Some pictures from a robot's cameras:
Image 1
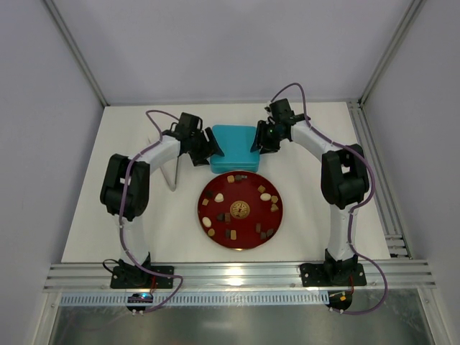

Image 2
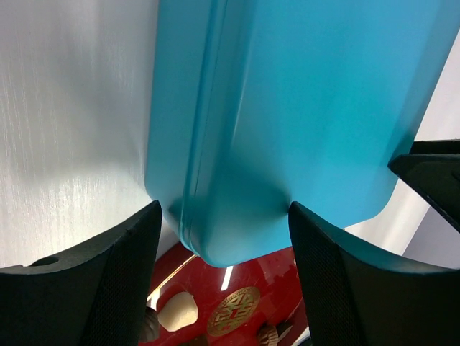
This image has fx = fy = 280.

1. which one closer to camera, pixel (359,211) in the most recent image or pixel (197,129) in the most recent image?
Pixel (197,129) in the most recent image sits closer.
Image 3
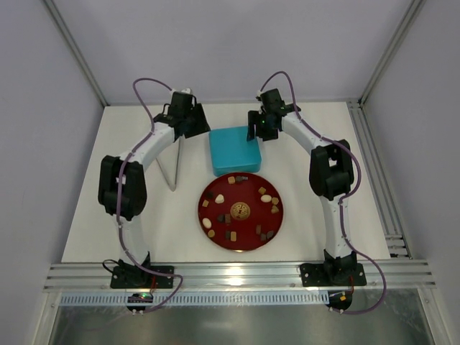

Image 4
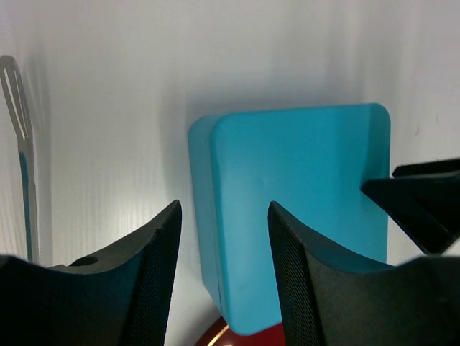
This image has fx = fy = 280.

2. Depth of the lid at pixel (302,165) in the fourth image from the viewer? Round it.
Roughly 0.23 m.
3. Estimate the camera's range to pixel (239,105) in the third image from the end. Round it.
0.10 m or so.
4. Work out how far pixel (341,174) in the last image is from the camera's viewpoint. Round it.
Roughly 0.25 m from the viewpoint.
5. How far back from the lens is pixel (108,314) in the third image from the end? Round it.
Roughly 0.08 m.
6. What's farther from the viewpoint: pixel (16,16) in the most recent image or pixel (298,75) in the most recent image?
Pixel (298,75) in the most recent image, by depth.
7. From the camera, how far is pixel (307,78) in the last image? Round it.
The camera is 0.30 m from pixel (307,78) in the last image.
